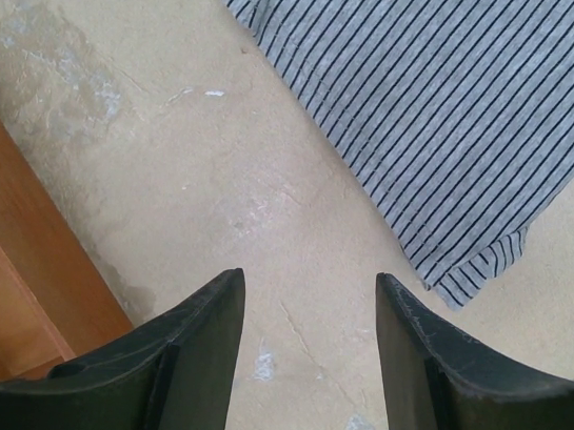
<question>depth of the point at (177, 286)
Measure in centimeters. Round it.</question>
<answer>About 27 cm from the camera.</answer>
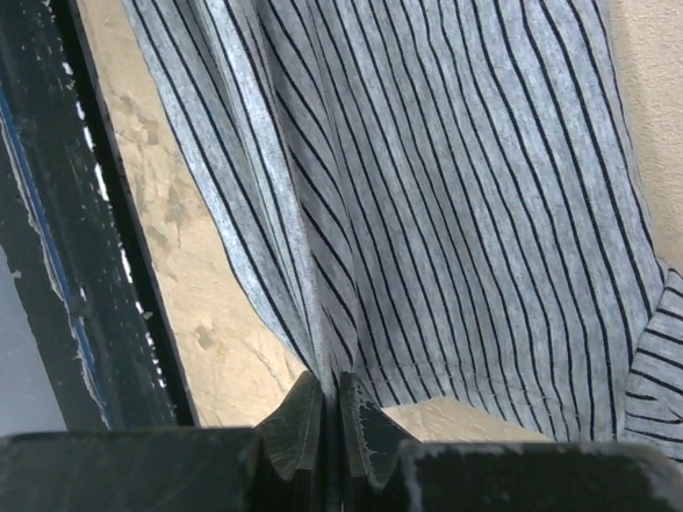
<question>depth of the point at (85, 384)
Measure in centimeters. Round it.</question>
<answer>About 32 cm from the camera.</answer>
